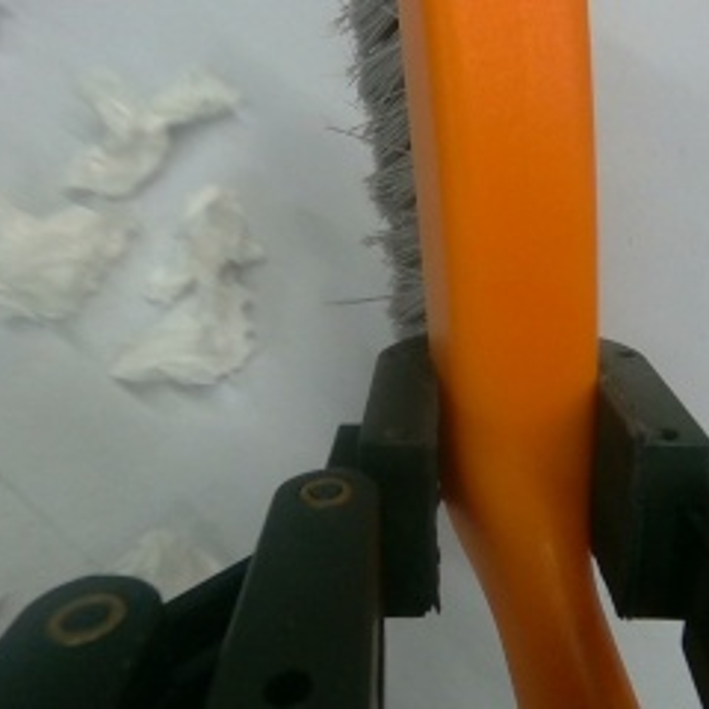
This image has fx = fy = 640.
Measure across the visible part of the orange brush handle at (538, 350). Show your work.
True size ≈ 2.2 cm
Opposite edges: (435, 358), (594, 347)
Size in the image = √((594 − 435)² + (358 − 347)²) = 159 px
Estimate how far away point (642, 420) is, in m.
0.079
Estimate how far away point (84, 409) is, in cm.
18.2
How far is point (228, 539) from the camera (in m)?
0.175
